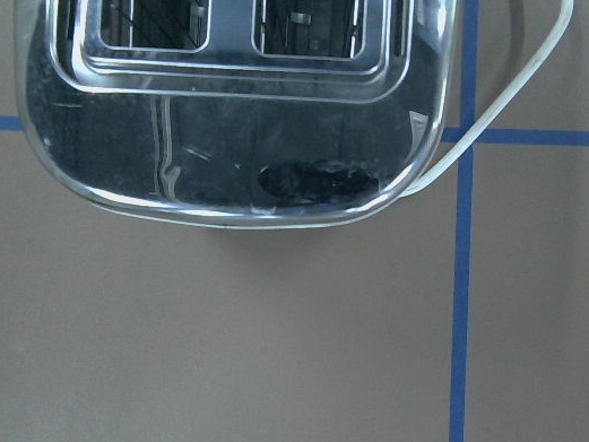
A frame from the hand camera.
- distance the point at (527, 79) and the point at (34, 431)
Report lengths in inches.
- around 16.2 inches
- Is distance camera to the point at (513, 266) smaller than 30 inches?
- yes
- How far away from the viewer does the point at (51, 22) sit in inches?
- around 7.2 inches
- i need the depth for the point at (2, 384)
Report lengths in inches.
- around 14.6 inches
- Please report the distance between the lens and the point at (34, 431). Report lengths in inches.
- around 14.5 inches
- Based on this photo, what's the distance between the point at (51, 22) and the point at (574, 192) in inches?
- around 12.8 inches
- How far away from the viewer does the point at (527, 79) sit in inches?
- around 13.4 inches
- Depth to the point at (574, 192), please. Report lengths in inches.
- around 13.9 inches
